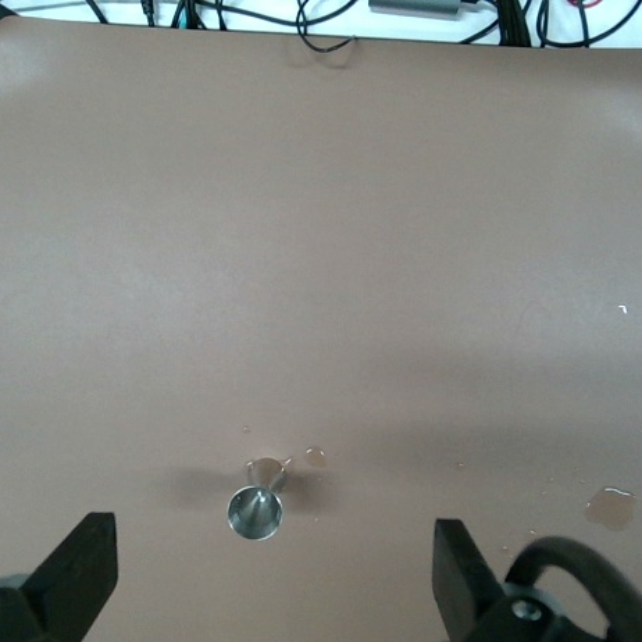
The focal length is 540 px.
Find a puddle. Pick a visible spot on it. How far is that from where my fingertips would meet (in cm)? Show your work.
Where the fingertips would meet: at (274, 543), depth ≈ 16.4 cm
Puddle: at (610, 507), depth ≈ 58.1 cm
Ahead = object depth − fingertip depth = 58.1 − 16.4 = 41.7 cm
Right of the fingertips ≈ 33.9 cm
Down from the fingertips ≈ 12.1 cm
Distance = √(ahead² + right² + down²) = √(41.7² + 33.9² + 12.1²) = 55.1 cm
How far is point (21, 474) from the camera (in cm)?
58.4
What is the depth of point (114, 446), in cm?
58.2
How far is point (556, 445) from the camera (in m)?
0.579
